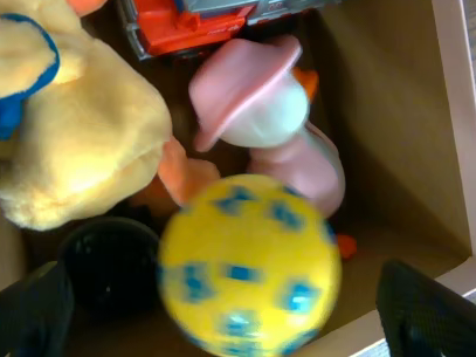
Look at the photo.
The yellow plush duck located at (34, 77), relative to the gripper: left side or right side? left
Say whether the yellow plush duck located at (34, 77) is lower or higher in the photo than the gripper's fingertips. higher
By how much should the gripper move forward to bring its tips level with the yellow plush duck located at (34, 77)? 1.6 inches
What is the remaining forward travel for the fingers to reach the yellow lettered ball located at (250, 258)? 0.5 inches
